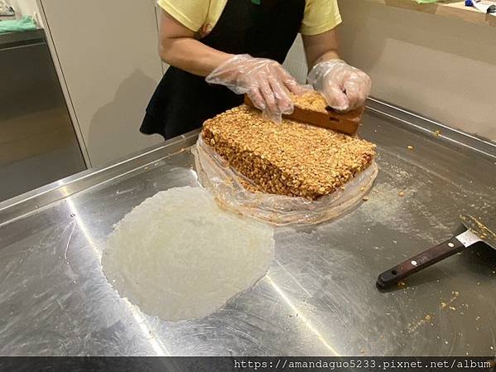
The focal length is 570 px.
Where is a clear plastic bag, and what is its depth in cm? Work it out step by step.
Location: (274, 203)
Edge pixels: (199, 180), (357, 205)
Apparent size = √((357 - 199)² + (205 - 180)²) = 160 px
True size ≈ 32.9 cm
Depth = focal length × true size / apparent size = 570 × 32.9 / 160 = 117.2 cm
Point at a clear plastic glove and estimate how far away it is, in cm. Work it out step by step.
Location: (259, 84)
Edge pixels: (219, 65), (291, 100)
Apparent size = √((291 - 219)² + (100 - 65)²) = 80 px
True size ≈ 17.8 cm
Depth = focal length × true size / apparent size = 570 × 17.8 / 80 = 126.8 cm
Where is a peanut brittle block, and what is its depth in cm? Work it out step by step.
Location: (286, 152)
Edge pixels: (202, 133), (364, 168)
Apparent size = √((364 - 202)² + (168 - 133)²) = 166 px
True size ≈ 34.8 cm
Depth = focal length × true size / apparent size = 570 × 34.8 / 166 = 119.5 cm
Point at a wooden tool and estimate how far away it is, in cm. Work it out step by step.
Location: (325, 118)
Edge pixels: (244, 103), (359, 123)
Apparent size = √((359 - 244)² + (123 - 103)²) = 117 px
True size ≈ 26.0 cm
Depth = focal length × true size / apparent size = 570 × 26.0 / 117 = 126.7 cm
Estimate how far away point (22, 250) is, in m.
1.074
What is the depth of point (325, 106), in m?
1.285
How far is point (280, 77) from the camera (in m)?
1.296
